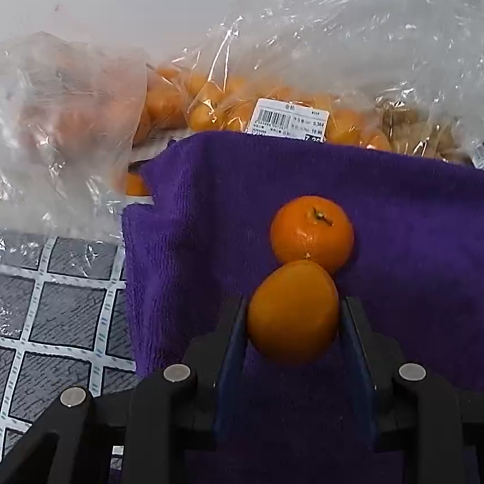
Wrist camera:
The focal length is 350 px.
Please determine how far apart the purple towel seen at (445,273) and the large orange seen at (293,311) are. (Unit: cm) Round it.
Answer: 14
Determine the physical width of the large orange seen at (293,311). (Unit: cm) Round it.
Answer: 3
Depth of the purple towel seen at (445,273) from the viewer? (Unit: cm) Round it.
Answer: 20
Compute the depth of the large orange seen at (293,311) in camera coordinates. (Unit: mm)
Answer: 106
